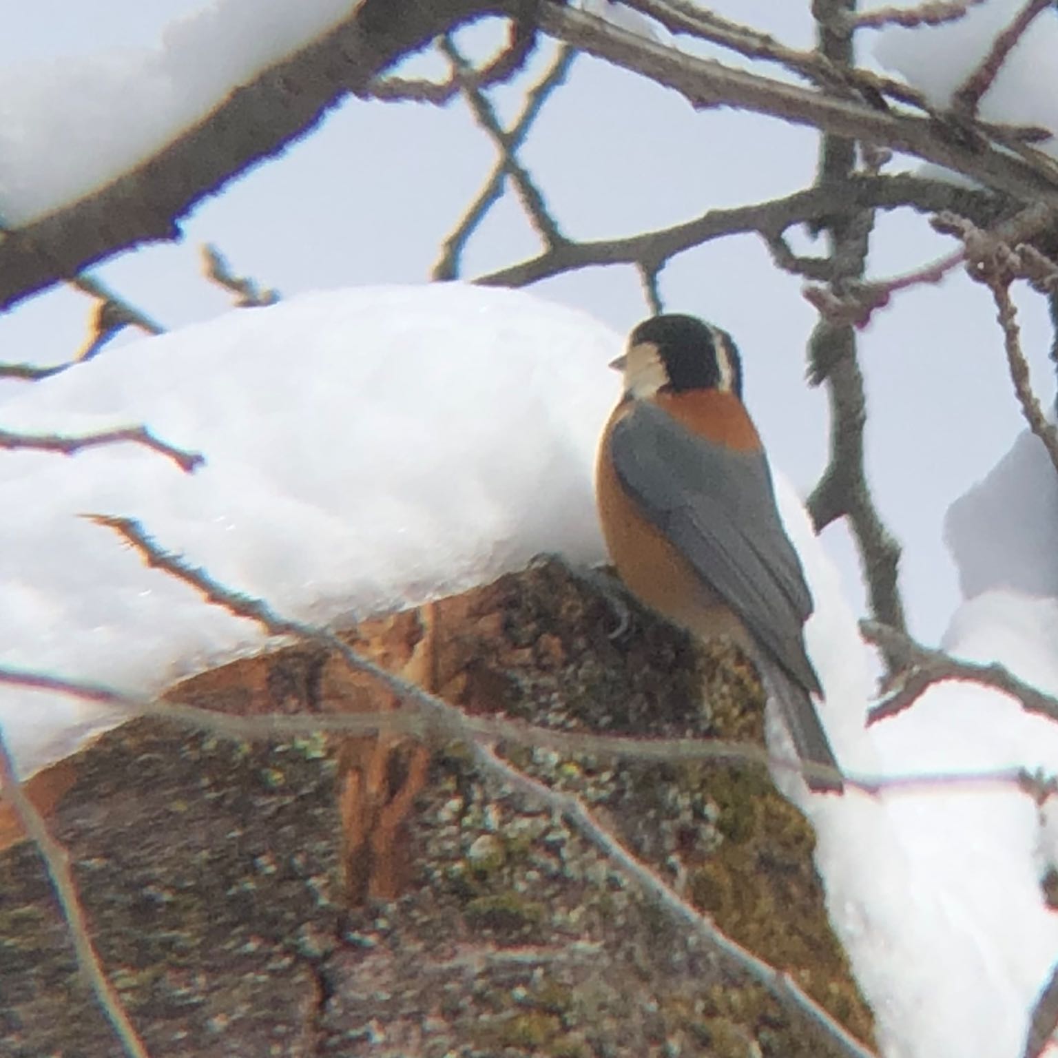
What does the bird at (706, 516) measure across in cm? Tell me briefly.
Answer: roughly 4.3 cm
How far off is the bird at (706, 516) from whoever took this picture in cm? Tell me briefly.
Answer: Approximately 59.4 cm.
